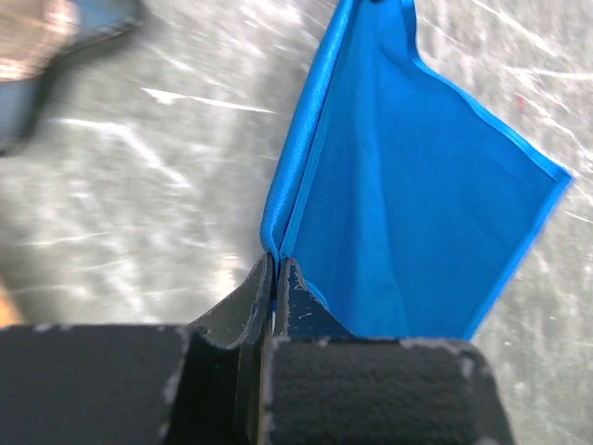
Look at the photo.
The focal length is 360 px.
In this picture, how far from the camera is the napkin seen at (417, 195)?
10.9 inches
Tell me if the point at (194, 27) is farther away than the point at (309, 432).
yes
Give the depth of the point at (392, 240) relative to the camera.
10.7 inches
Camera distance of the point at (478, 106)?
11.6 inches
dist the point at (515, 423) to the napkin seen at (417, 195)?
7.8 inches
